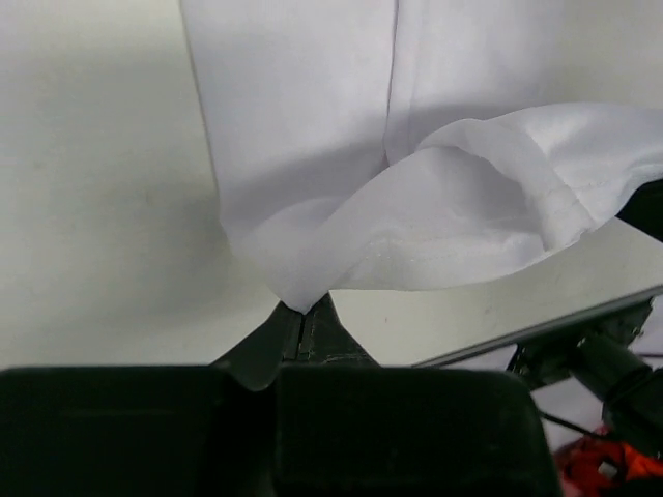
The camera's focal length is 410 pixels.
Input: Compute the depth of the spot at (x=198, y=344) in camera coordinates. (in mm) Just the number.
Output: 270
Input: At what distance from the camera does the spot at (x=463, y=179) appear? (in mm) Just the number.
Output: 154
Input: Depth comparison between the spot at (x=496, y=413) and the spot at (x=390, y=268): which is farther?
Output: spot at (x=390, y=268)
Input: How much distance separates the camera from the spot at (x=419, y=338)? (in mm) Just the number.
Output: 356
